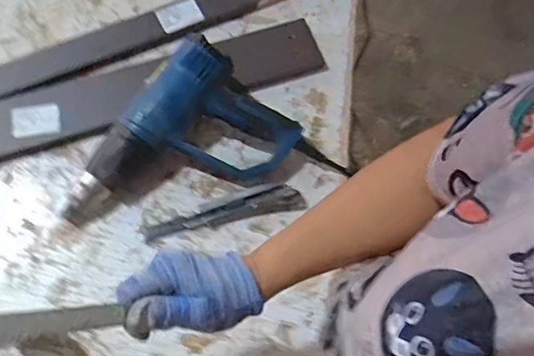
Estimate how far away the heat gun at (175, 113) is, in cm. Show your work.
Edge pixels: (225, 55), (77, 226)
Physical size across the view ≈ 28.2 cm
Size in the image = √((225 − 77)² + (226 − 55)²) = 226 px
Focal length ≈ 520 px
Distance from the camera = focal length × physical size / size in the image = 520 × 28.2 / 226 = 64.9 cm
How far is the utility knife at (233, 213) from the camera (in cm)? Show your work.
Edge pixels: (143, 232), (304, 197)
Physical size across the view ≈ 21.0 cm
Size in the image = √((304 − 143)² + (232 − 197)²) = 165 px
Distance from the camera = focal length × physical size / size in the image = 520 × 21.0 / 165 = 66.2 cm
